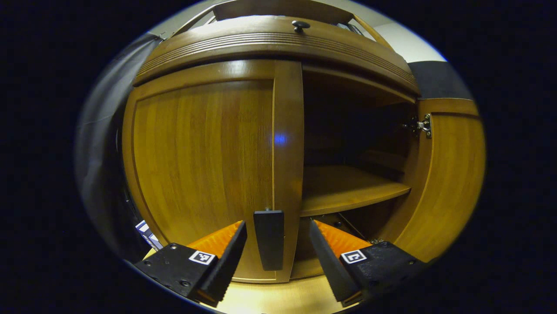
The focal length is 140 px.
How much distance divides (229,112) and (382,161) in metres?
0.358

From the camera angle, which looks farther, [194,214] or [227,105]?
[194,214]

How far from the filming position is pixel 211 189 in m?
0.154

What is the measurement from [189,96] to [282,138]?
5.05 inches

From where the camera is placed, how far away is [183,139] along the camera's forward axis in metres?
0.138

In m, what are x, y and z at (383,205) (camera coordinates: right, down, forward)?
(0.295, 0.148, 0.288)

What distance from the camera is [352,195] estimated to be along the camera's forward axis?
210mm

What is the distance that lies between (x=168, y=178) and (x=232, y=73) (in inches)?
6.70

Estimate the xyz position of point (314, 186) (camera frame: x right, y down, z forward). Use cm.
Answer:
(7.1, 6.1, 26.2)

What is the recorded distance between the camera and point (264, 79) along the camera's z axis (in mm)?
132

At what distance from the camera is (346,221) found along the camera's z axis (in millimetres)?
486

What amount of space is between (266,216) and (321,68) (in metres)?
0.206

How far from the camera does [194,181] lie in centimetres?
15.0

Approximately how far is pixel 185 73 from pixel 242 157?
5.81 inches

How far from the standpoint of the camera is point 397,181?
22.9 cm

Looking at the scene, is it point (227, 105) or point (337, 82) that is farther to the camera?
point (337, 82)

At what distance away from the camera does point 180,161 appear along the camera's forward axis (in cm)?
14.2

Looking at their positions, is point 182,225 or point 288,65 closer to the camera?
point 288,65

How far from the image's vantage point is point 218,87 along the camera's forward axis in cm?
12.8

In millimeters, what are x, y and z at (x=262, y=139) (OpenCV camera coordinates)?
(-18, -24, 151)

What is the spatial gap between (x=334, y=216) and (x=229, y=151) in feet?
1.948
